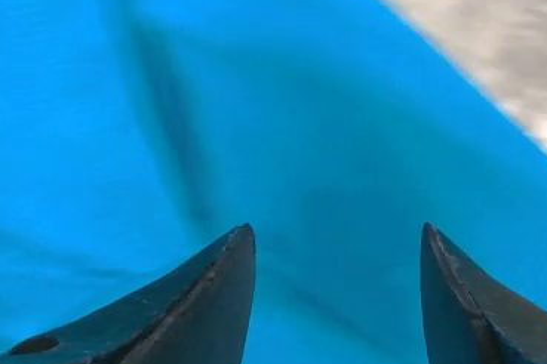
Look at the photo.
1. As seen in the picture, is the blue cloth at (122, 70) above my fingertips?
yes
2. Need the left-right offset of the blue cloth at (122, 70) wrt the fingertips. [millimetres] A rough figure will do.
left by 58
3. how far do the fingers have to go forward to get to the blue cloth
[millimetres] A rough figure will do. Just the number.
40
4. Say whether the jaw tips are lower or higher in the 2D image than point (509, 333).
higher
